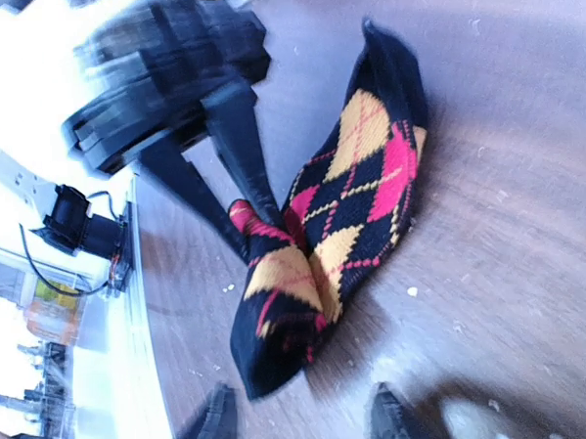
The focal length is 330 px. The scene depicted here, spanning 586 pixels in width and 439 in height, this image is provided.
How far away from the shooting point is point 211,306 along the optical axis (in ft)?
0.705

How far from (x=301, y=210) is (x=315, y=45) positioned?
14.8 cm

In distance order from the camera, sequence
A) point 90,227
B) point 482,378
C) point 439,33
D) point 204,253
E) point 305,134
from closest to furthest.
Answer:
point 482,378, point 439,33, point 305,134, point 204,253, point 90,227

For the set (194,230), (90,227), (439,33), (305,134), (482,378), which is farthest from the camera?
(90,227)

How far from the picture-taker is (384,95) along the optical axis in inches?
5.04

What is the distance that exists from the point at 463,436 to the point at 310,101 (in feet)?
0.647

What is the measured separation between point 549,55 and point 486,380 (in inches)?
4.69

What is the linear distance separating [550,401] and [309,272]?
3.99 inches

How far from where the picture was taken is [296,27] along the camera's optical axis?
0.272m

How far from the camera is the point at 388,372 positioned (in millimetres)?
106

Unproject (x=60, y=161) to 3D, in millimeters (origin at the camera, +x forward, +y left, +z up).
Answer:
(545, 466, 116)

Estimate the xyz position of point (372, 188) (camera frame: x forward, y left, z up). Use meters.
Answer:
(0.133, -0.032, 0.013)

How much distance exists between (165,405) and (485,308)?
0.798 feet

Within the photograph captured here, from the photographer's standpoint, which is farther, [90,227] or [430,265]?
[90,227]

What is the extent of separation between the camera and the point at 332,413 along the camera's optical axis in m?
0.116

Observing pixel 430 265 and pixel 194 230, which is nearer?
pixel 430 265

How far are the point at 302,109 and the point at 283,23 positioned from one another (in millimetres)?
161

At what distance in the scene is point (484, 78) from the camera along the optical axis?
0.366 feet

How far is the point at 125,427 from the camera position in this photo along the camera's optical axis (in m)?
0.276

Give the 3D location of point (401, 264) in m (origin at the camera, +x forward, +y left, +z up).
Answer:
(0.118, -0.040, -0.017)

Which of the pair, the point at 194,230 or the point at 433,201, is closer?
the point at 433,201

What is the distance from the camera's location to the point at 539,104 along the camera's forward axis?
0.091 metres

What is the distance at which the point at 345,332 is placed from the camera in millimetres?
127
